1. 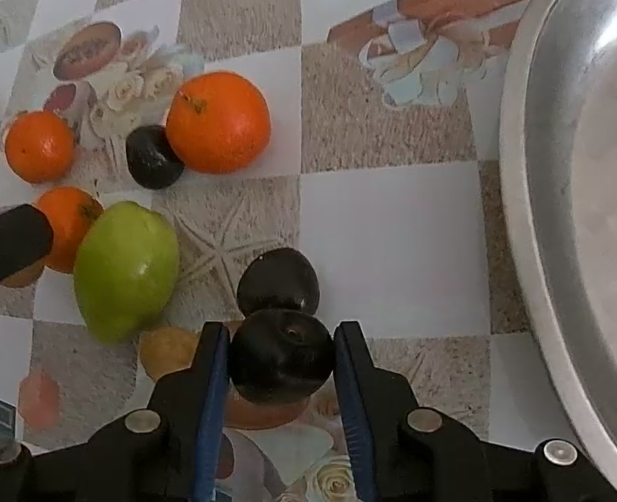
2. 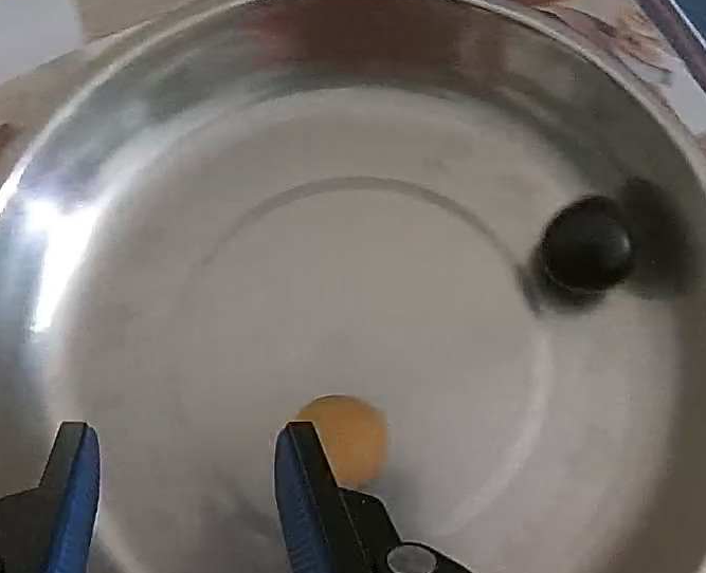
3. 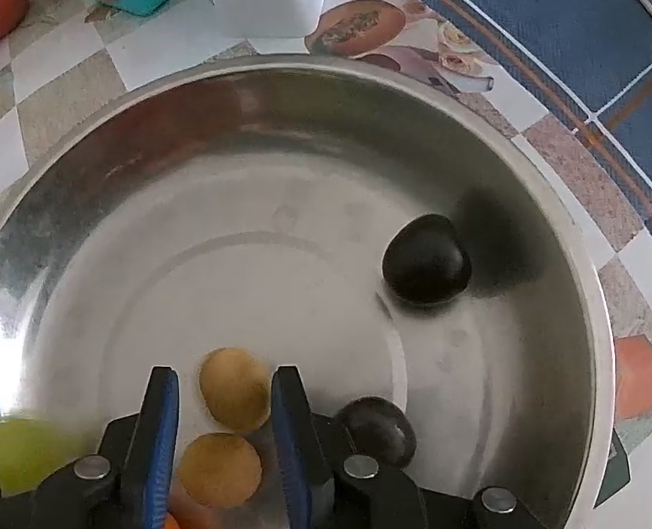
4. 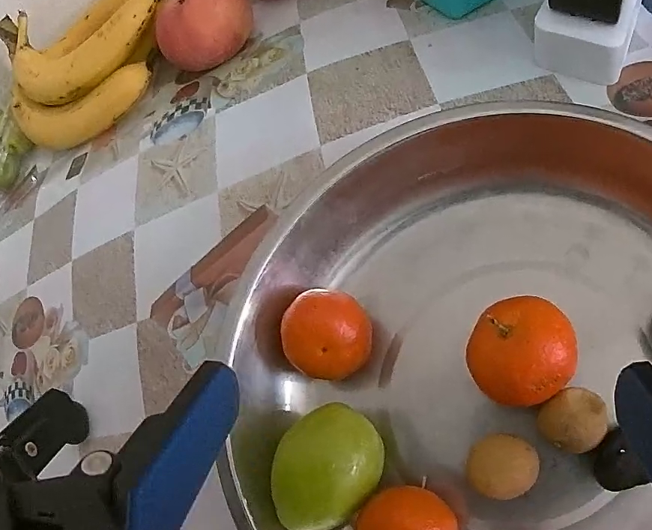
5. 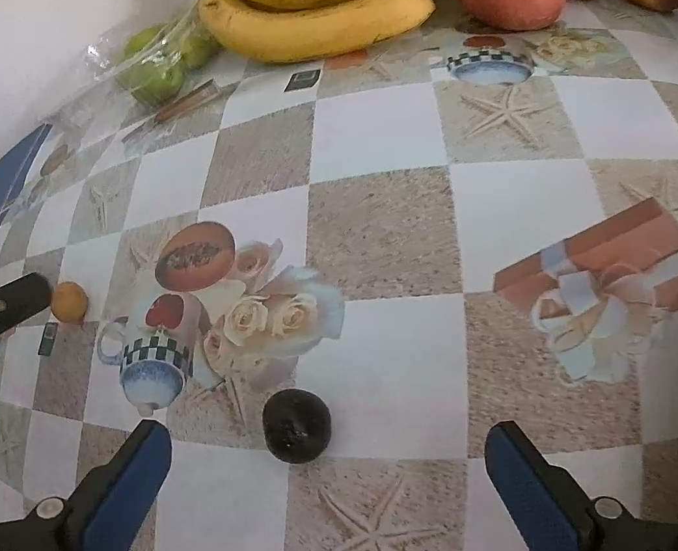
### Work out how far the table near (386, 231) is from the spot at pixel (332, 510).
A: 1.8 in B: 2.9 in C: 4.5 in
C: 4.5 in

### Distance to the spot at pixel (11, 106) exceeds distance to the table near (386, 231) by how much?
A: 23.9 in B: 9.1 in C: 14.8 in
B: 9.1 in

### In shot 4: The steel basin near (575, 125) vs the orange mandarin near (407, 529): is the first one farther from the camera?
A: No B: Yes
B: Yes

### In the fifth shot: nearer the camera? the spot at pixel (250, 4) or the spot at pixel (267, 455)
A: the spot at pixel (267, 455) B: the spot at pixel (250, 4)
A: the spot at pixel (267, 455)

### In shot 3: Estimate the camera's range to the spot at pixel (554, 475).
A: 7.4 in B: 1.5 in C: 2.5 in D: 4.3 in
D: 4.3 in

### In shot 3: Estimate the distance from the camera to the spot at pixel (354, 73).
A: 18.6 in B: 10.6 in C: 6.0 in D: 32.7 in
C: 6.0 in

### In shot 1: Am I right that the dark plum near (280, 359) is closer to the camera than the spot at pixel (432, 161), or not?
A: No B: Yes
B: Yes

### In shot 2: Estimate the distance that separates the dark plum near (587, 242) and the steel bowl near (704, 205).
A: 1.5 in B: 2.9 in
A: 1.5 in

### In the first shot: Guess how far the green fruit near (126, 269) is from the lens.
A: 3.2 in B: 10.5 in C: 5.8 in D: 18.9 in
C: 5.8 in

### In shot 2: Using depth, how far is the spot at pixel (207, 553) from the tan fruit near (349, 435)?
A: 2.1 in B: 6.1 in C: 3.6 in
A: 2.1 in

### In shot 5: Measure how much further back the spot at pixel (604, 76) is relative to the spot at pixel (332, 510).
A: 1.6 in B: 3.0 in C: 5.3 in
A: 1.6 in

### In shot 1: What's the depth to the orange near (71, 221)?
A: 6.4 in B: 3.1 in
A: 6.4 in

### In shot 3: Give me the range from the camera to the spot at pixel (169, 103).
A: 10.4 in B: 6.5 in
B: 6.5 in

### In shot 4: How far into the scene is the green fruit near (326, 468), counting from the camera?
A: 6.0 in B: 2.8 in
A: 6.0 in

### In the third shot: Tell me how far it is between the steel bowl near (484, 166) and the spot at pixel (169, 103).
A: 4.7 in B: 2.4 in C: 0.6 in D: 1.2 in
A: 4.7 in

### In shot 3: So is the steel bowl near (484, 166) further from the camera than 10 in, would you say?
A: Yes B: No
B: No

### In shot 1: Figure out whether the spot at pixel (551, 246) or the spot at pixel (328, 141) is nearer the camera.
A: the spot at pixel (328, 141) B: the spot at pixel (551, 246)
B: the spot at pixel (551, 246)

